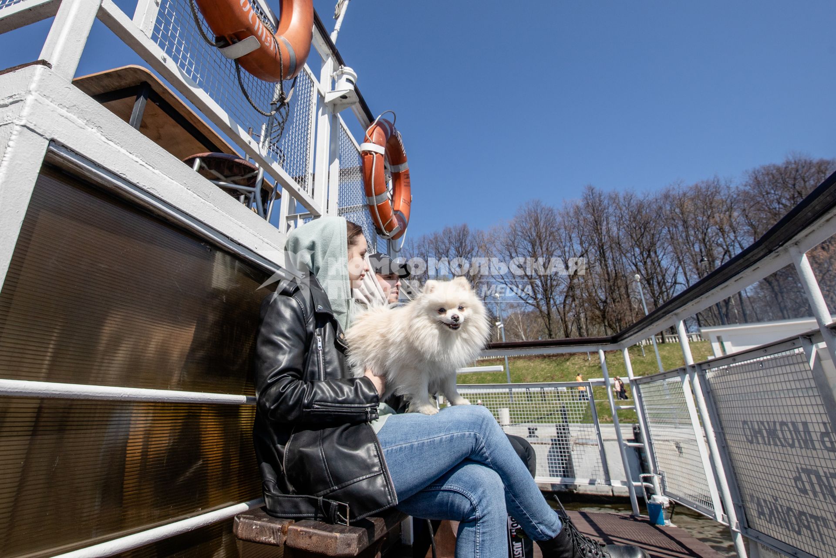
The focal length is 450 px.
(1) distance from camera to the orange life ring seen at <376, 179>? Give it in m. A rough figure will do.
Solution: 2.3
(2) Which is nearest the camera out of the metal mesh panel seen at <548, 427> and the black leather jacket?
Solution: black leather jacket
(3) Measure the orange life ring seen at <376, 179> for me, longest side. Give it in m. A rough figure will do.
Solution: 0.7
